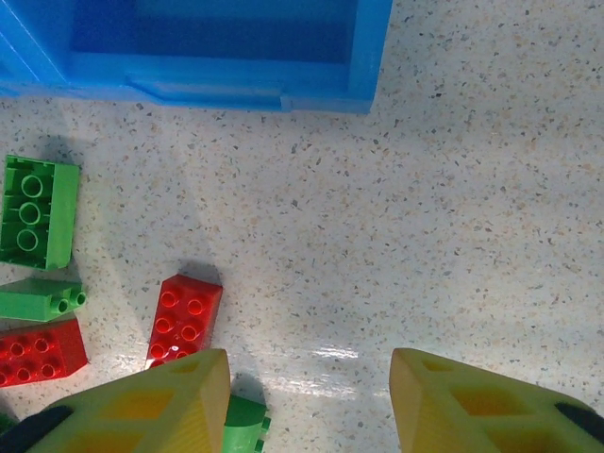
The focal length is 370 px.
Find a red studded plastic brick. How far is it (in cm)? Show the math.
Position in the image: (187, 306)
Endpoints: (154, 318), (211, 331)
Size in the image = sqrt((211 - 154)**2 + (331 - 318)**2) = 58 px
True size ~ 3.3 cm
Depth = focal length * true size / size in the image = 370 * 3.3 / 58 = 21.1 cm
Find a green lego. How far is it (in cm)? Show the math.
Position in the image: (41, 189)
Endpoints: (31, 266), (43, 161)
Size in the image = sqrt((43 - 31)**2 + (266 - 161)**2) = 106 px
True size ~ 6.2 cm
Depth = focal length * true size / size in the image = 370 * 6.2 / 106 = 21.6 cm
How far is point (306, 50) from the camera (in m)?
0.209
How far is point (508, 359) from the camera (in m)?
0.219
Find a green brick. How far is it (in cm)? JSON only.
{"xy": [32, 299], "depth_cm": 20.7}
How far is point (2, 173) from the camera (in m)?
0.234
